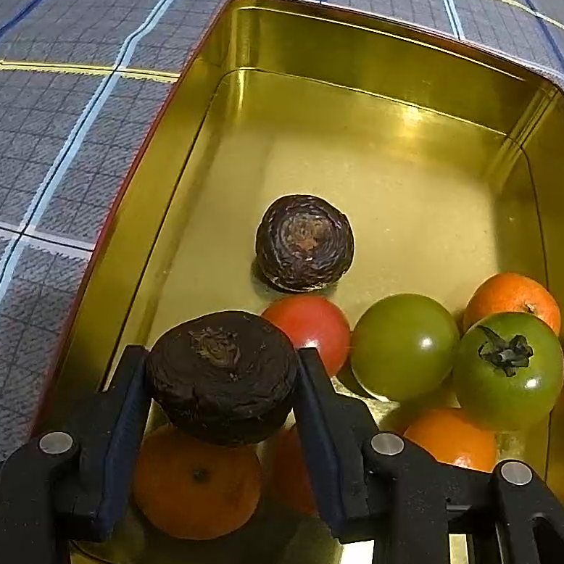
In this wrist-camera shot, is the green tomato near <508, 365> to the right or the left of the dark brown round fruit near <222, 374>? Return JSON. Answer: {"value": "right"}
Is the dark brown round fruit near <222, 374> too wide for the robot's fingers, which open to 70 millimetres? Return JSON. Answer: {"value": false}
